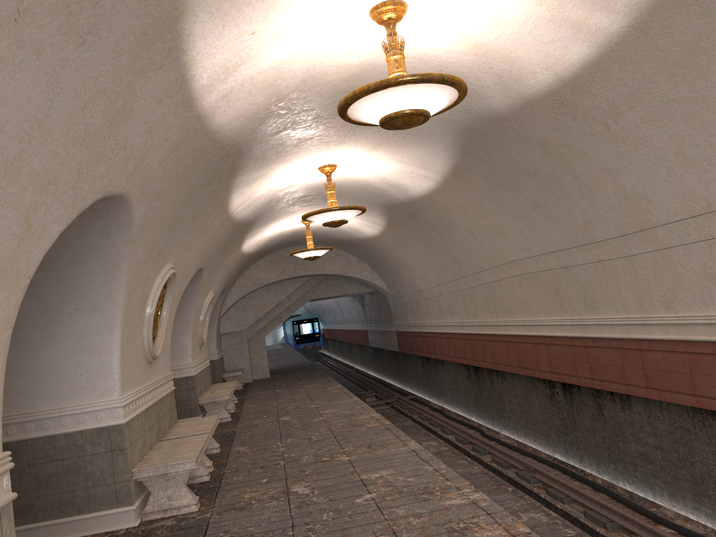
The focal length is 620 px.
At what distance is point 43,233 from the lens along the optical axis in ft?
11.8

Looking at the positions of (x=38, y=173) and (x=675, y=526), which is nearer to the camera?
(x=38, y=173)

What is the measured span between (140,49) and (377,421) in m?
7.32

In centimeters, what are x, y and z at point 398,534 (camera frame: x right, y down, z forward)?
(31, 202, 471)

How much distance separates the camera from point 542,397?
10.0 m

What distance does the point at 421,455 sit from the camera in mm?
7068

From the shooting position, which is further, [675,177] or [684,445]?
[684,445]

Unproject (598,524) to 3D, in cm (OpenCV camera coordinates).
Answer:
(269, 286, 694)

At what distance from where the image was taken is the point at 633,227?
6.55 m

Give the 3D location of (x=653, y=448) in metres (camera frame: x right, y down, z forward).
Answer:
(3.43, 2.09, 7.20)

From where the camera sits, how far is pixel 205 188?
23.2 ft

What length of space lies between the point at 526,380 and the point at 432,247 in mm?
3549

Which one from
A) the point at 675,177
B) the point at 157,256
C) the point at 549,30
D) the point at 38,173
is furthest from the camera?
the point at 157,256

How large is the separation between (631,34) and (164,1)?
3.38 m

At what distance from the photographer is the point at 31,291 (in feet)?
18.7

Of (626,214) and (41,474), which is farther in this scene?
(626,214)

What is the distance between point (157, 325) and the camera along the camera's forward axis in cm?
809

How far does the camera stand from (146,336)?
7178mm

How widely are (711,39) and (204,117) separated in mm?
3848

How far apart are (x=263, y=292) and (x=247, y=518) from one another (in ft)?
46.5

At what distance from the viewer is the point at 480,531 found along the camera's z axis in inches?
178

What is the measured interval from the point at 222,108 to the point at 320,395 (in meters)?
9.64

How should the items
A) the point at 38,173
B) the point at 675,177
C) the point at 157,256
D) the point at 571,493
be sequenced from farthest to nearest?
the point at 571,493
the point at 157,256
the point at 675,177
the point at 38,173
